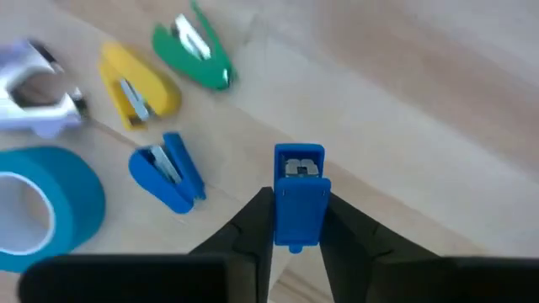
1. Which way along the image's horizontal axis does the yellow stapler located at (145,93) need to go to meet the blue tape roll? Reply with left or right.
Left
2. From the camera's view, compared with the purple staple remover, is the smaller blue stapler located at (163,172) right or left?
Right
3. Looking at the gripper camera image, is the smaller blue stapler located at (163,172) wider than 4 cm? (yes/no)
No
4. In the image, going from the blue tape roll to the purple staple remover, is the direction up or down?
Up
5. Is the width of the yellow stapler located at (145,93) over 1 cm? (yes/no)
Yes
